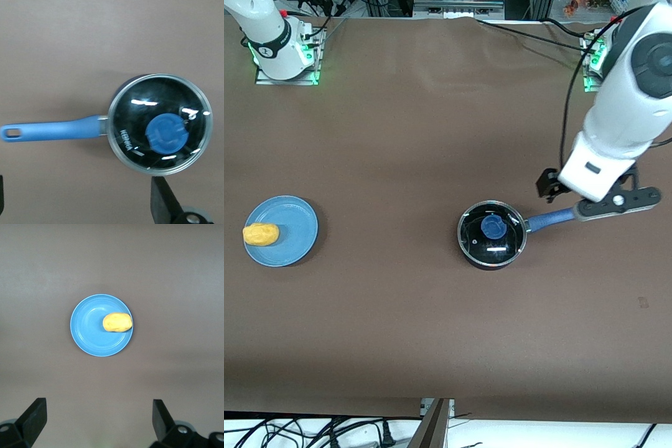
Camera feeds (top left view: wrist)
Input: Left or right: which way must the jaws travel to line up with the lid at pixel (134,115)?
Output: Right.
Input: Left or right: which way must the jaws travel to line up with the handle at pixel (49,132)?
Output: Left.
